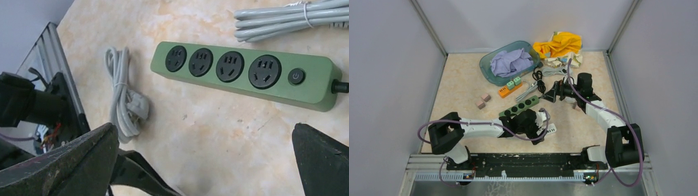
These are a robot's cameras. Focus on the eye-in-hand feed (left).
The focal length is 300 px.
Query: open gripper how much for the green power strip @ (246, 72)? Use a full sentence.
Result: The real width of the green power strip @ (246, 72) is roughly 5 cm.
